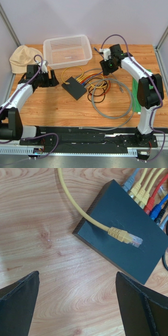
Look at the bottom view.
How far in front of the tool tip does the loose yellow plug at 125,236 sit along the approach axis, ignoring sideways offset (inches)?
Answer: 2.7 in
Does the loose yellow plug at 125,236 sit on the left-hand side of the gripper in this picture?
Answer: no
